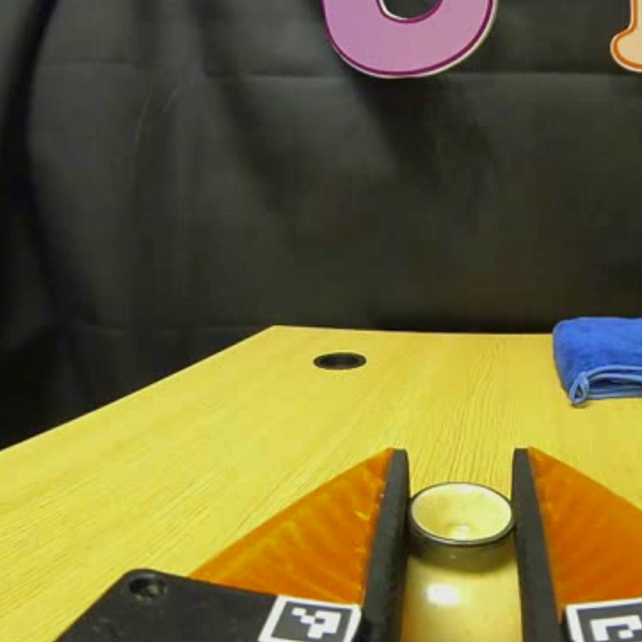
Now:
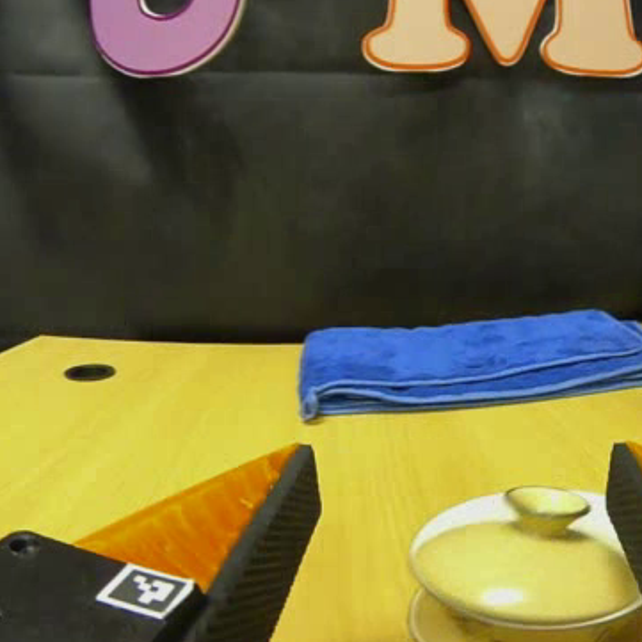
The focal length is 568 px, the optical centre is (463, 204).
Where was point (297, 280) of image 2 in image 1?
[547, 272]
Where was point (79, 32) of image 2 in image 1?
[314, 35]
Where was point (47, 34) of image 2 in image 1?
[280, 36]
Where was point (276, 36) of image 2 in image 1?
[521, 38]
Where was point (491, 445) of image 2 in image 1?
out of view
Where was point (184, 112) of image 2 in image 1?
[432, 112]
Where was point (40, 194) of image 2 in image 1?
[282, 190]
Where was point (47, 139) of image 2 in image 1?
[289, 137]
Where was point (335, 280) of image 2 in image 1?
[583, 272]
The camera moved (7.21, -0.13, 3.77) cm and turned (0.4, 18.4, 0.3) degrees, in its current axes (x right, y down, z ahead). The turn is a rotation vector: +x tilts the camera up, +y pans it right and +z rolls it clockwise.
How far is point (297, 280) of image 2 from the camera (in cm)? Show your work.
In image 1: (547, 272)
Lens distortion: too large to triangulate
Depth by eye ~ 61.9 cm
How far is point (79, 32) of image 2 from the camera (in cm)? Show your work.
In image 1: (314, 35)
Lens distortion: too large to triangulate
Depth by eye ~ 54.5 cm
